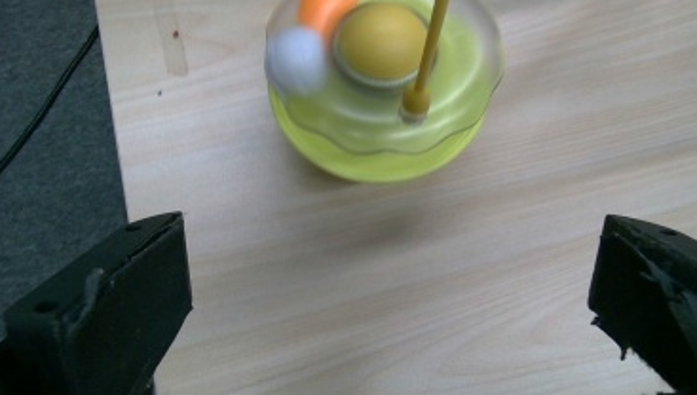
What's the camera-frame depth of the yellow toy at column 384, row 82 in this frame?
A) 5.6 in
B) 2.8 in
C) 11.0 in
A

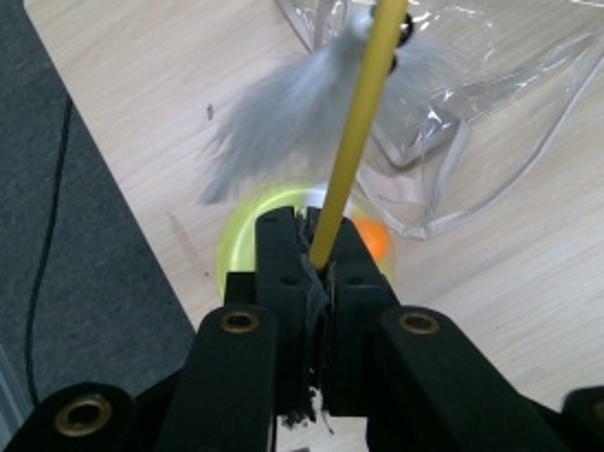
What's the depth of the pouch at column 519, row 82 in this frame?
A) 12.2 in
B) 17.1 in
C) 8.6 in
B

